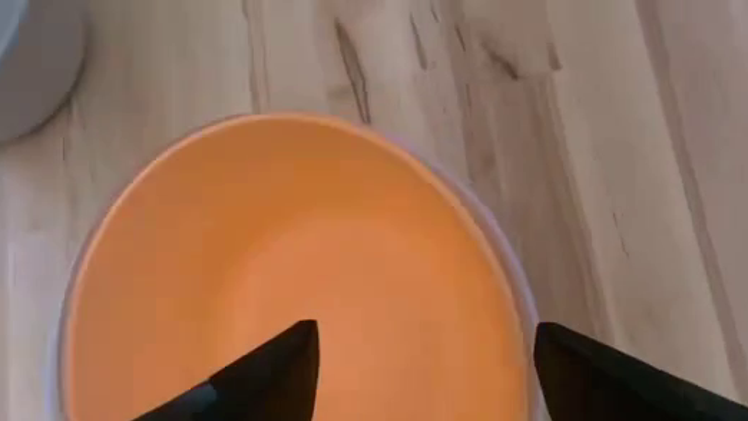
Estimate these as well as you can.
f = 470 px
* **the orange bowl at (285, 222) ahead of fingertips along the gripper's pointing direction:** 4.5 inches.
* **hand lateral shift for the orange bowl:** 2.3 inches to the left.
